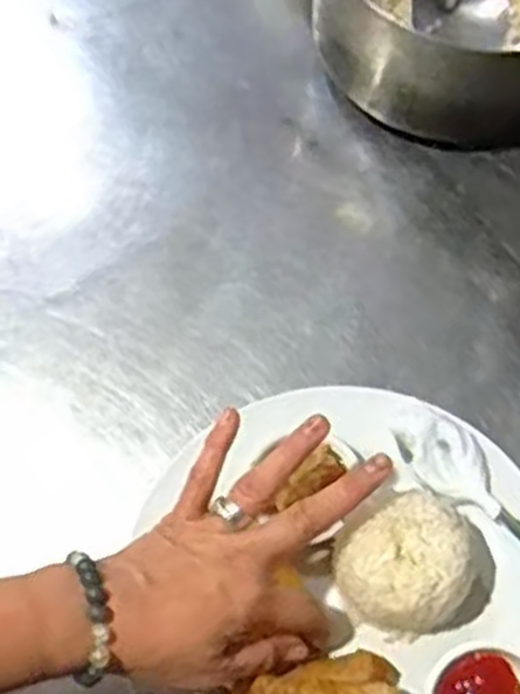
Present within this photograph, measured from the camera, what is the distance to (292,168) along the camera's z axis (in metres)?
0.671

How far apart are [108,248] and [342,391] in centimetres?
19.7

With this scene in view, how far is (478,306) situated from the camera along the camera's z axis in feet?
2.049

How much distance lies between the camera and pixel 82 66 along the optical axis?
0.710m

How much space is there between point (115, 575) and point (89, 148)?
0.347m

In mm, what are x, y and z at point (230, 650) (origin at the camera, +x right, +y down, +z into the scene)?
(-15, 157, 459)

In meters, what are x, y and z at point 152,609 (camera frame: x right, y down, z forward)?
(-0.053, 0.128, 0.436)

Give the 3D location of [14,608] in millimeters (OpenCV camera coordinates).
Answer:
(-113, 120, 411)

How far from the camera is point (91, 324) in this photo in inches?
24.49

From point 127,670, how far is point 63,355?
0.245 metres

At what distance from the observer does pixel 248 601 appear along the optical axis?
0.454 metres

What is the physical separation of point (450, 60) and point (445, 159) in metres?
0.089

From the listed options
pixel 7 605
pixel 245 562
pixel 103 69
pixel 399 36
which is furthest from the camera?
pixel 103 69

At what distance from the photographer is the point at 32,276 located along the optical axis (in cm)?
63.4

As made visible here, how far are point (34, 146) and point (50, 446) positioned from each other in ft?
0.729

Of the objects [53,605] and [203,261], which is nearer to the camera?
[53,605]

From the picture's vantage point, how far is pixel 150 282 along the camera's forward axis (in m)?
0.633

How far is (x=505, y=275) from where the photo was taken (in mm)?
631

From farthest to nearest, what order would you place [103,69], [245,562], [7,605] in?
[103,69], [245,562], [7,605]

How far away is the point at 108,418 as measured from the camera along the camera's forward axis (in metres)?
0.599

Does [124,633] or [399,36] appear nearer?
[124,633]

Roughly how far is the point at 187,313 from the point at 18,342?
114mm
